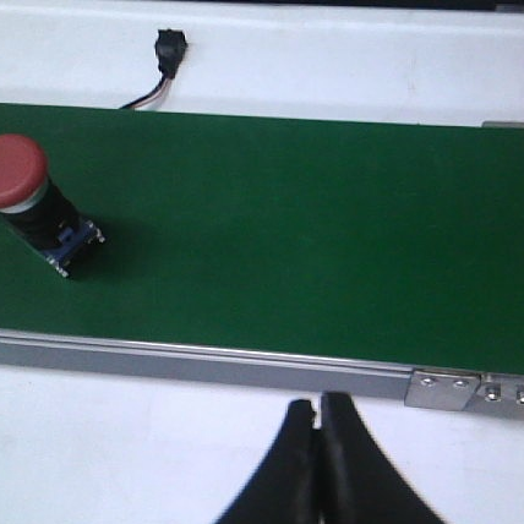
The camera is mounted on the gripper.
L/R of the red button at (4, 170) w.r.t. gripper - left
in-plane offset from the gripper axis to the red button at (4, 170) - left: 137 millimetres; up: 23 millimetres
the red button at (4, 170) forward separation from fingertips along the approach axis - 160 millimetres
